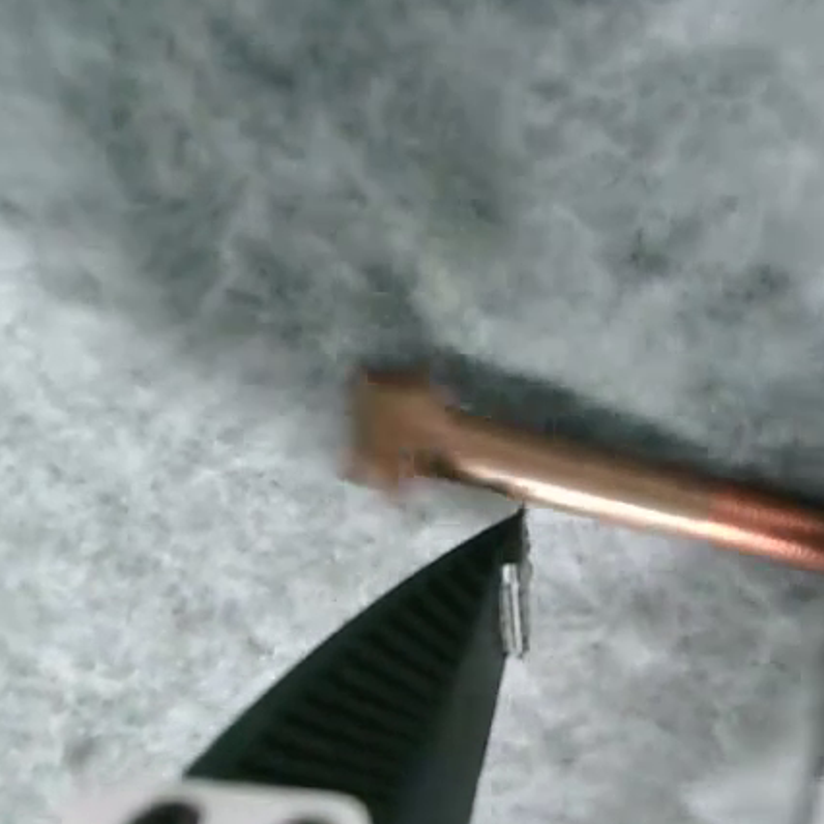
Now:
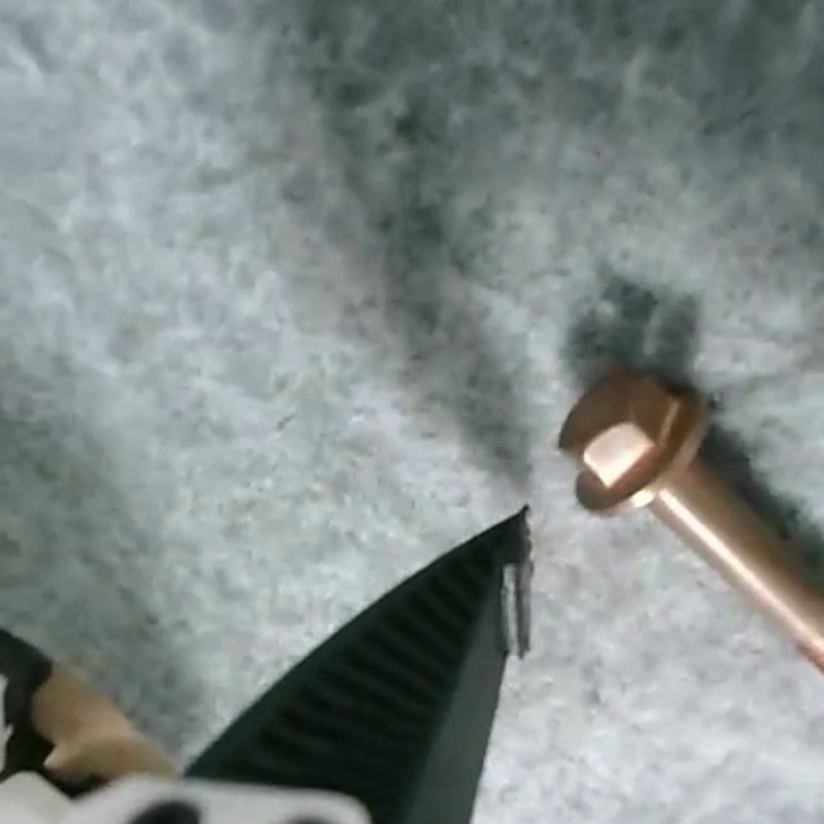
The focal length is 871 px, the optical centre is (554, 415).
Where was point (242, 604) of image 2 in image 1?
out of view
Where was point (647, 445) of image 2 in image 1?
moved
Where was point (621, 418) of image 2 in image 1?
moved
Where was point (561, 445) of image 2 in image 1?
moved
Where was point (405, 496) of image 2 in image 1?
out of view
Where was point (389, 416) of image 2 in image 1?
out of view
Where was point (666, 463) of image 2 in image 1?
moved
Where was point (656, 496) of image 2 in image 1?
moved
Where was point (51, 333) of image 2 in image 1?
out of view
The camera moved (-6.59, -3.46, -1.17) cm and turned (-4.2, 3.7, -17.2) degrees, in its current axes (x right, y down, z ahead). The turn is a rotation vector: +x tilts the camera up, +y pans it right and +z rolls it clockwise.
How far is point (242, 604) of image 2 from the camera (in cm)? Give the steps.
Match in image 1: out of view, so can't triangulate
Depth ~ 14.4 cm
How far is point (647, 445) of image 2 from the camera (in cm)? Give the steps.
Match in image 1: it moved, so can't triangulate
Depth ~ 11.0 cm
